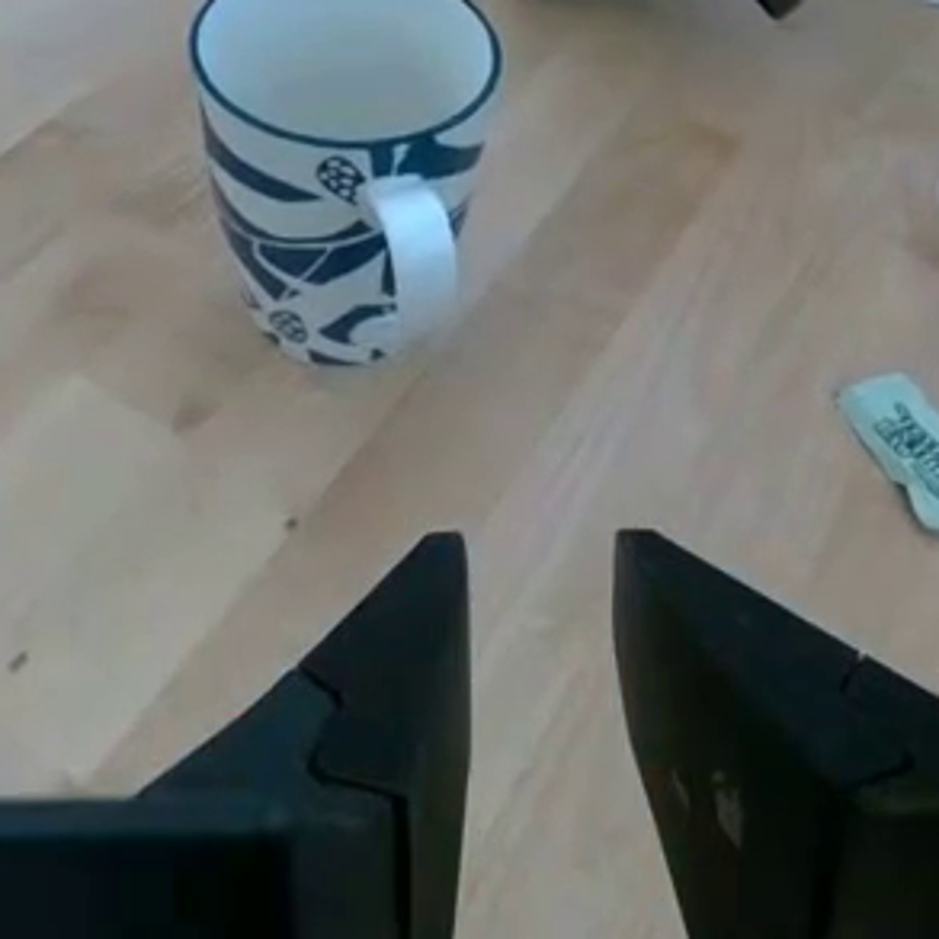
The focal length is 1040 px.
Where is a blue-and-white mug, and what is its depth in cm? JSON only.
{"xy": [341, 46], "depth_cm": 31.9}
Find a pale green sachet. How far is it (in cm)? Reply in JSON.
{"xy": [902, 431], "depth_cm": 36.1}
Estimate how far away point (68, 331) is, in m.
0.351
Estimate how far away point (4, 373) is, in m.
0.339
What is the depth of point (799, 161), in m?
0.441
